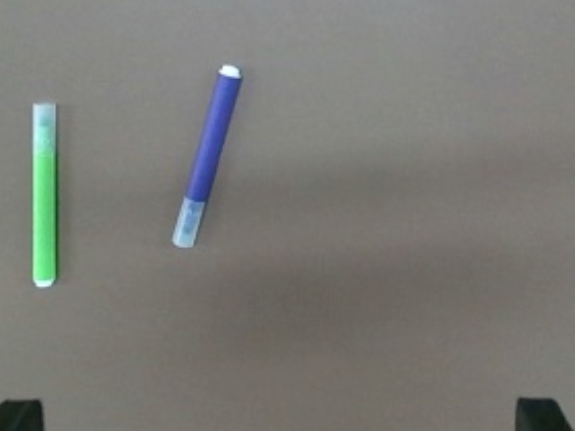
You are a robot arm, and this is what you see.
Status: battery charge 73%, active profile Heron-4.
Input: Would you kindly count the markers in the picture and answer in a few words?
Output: Two markers
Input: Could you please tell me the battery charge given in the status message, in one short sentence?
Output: The battery charge is 73%.
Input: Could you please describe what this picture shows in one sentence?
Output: A green marker and a purple-blue marker with translucent caps lie on a plain greyish-brown surface, with dark gripper tips at the bottom corners.
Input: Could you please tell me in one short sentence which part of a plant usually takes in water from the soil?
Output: A plant usually takes in water from the soil through its roots.
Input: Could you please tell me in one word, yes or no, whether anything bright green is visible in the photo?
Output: Yes
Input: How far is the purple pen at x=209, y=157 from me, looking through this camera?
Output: Roughly 55.7 cm from the viewpoint.
